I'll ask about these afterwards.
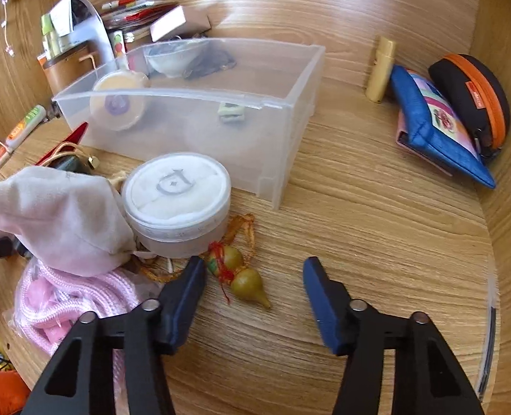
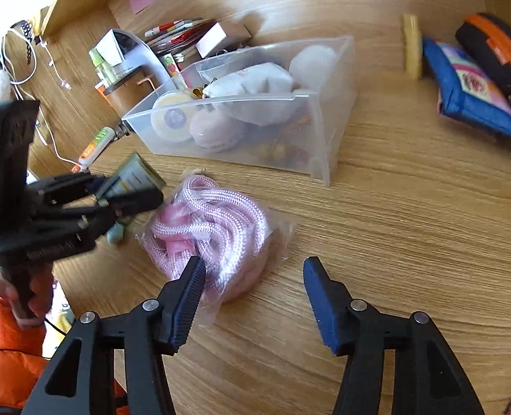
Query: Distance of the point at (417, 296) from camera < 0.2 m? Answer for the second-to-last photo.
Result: Yes.
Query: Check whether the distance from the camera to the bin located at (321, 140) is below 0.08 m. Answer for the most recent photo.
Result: No.
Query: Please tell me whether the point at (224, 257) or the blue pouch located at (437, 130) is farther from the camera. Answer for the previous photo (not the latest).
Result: The blue pouch located at (437, 130) sits farther back.
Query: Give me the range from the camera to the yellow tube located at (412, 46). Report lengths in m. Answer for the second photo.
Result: 0.184 m, roughly.
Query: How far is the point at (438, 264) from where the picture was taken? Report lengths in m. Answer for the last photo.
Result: Maybe 0.101 m.
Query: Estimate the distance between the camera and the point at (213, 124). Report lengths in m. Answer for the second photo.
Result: The camera is 0.175 m from the point at (213, 124).
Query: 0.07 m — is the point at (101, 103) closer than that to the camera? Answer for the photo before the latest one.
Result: No.
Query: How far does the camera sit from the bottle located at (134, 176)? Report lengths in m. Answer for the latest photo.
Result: I'd say 0.150 m.
